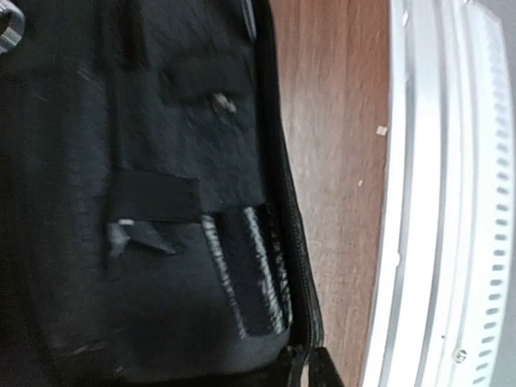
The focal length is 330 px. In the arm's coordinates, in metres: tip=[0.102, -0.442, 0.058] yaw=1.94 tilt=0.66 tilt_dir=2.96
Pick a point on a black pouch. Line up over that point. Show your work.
Black pouch: pixel (148, 279)
Spot straight below the gripper: (269, 328)
Gap right in the picture ~ -0.050 m
Gap up in the picture ~ 0.021 m
Picture right, in the arm's axes = (cos(yaw), sin(yaw)) = (cos(1.94), sin(1.94)) = (-0.361, 0.933)
Picture up, in the arm's axes = (-sin(yaw), cos(yaw)) = (-0.933, -0.361)
Move = gap right * picture right + gap up * picture up = -0.050 * (-0.361, 0.933) + 0.021 * (-0.933, -0.361) = (-0.002, -0.054) m
Goal = tip + move = (0.102, -0.442) + (-0.002, -0.054) = (0.100, -0.496) m
Distance to move = sqrt((-0.002)**2 + (-0.054)**2) = 0.054 m
Already lined up (within 0.02 m)? 0.054 >= 0.02, so no
